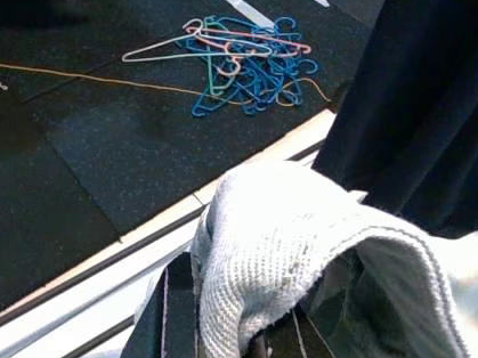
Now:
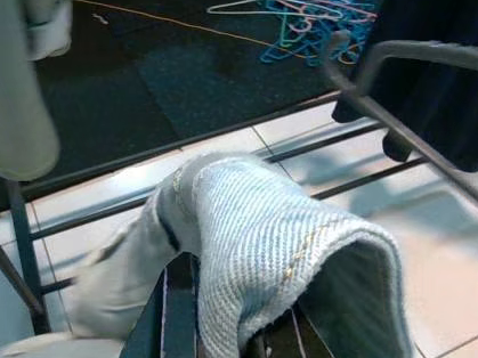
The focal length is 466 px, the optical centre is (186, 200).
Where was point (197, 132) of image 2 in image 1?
[138, 217]
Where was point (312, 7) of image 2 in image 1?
[236, 43]
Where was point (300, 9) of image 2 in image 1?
[224, 47]
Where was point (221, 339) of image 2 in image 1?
moved
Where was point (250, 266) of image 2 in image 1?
moved
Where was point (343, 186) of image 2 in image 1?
hidden
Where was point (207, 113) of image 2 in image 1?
[144, 190]
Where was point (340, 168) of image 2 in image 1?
hidden
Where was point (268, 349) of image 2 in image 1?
on the gripper
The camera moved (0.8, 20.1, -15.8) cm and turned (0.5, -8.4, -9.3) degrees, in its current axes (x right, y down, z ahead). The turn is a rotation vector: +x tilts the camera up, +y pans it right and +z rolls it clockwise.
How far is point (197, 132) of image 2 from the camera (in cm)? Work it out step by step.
In image 1: (138, 217)
Lens distortion: small
Corrected for the turn = (138, 217) rotated by (-0.5, 8.4, 9.3) degrees = (204, 219)
Parallax in y = 219 − 132 = 87 px
Pixels from centre = 219 − 200 = 19 px
Depth = (focal length × move down − pixels from centre × move ahead) ÷ parallax = (466 × 20.1 − 19 × (-15.8)) ÷ 87 = (9366.6 − (-300.2)) ÷ 87 = 9666.8 ÷ 87 = 111.1 cm
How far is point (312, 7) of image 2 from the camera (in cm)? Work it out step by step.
In image 1: (236, 43)
Lens distortion: small
Corrected for the turn = (236, 43) rotated by (-0.5, 8.4, 9.3) degrees = (332, 59)
Parallax in y = 59 − 7 = 52 px
Pixels from centre = 59 − 200 = -141 px
Depth = (focal length × move down − pixels from centre × move ahead) ÷ parallax = (466 × 20.1 − (-141) × (-15.8)) ÷ 52 = (9366.6 − 2227.8) ÷ 52 = 7138.8 ÷ 52 = 137.3 cm
